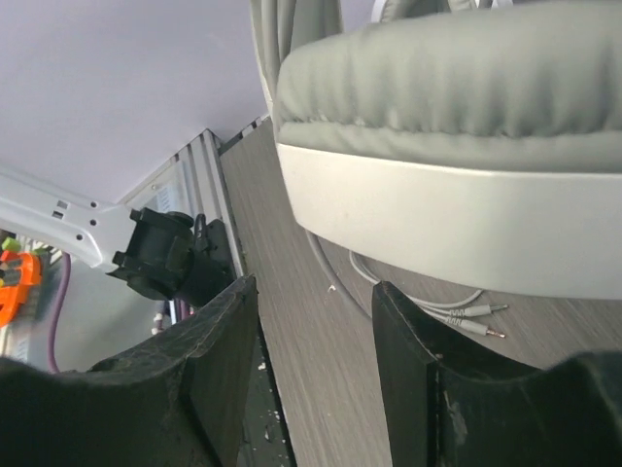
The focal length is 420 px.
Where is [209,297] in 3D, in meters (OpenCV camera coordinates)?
(-0.122, 0.077, 0.507)

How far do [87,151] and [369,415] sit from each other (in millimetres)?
612

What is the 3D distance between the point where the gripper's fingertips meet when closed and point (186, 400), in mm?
81

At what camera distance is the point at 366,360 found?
395mm

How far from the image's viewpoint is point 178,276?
45.2 centimetres

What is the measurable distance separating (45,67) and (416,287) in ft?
1.90

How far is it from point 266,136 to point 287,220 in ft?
0.55

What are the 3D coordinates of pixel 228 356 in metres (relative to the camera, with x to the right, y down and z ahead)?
(-0.020, 0.030, 0.104)

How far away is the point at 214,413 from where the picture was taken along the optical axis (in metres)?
0.09

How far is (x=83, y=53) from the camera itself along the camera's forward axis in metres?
0.59

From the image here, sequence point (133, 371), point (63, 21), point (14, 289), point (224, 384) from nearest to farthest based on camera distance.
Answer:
point (133, 371) < point (224, 384) < point (63, 21) < point (14, 289)

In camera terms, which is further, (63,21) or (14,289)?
(14,289)

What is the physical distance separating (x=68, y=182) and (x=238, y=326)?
2.438 feet

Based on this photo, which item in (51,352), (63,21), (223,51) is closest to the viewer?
(63,21)

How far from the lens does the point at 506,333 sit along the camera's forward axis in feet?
1.11

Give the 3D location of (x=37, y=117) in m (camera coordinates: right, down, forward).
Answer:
(-0.408, -0.173, 0.635)

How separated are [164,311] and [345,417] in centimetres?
31.5

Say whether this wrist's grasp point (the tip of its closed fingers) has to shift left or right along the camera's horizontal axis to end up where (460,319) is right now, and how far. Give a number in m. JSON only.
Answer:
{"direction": "right", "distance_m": 0.128}

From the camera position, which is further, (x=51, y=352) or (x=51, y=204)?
(x=51, y=352)

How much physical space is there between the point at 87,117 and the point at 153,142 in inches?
4.10

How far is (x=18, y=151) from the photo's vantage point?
26.17 inches

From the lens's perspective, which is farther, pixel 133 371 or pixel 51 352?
pixel 51 352

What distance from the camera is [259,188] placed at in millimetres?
591

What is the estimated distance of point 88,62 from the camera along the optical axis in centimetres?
59.9

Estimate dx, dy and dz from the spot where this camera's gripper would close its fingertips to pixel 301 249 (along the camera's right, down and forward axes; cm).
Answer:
(-1.1, -0.1, 35.0)

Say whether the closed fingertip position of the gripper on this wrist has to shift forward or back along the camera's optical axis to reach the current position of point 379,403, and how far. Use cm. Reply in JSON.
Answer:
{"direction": "forward", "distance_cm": 22.2}

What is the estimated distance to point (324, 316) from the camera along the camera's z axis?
44.3cm
